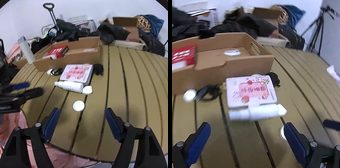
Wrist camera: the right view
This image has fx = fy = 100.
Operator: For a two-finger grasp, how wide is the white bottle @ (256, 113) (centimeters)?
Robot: 2.7
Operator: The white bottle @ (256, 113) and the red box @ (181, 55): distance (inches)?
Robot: 11.4
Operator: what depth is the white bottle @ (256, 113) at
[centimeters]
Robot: 18.2
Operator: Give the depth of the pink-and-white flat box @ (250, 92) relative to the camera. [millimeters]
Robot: 211
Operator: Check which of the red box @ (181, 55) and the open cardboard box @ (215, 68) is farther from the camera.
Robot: red box
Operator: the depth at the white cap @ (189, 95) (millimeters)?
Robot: 201
